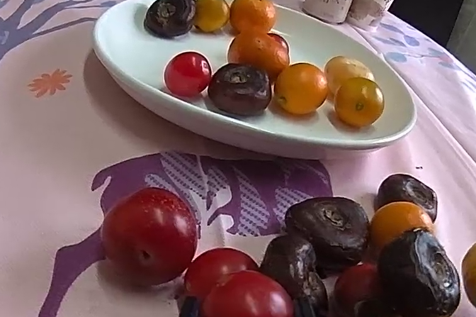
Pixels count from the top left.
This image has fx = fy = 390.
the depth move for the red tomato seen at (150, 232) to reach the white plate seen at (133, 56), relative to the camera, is farther
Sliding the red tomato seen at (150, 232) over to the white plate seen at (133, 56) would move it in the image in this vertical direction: up.
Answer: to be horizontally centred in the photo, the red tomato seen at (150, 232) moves right.
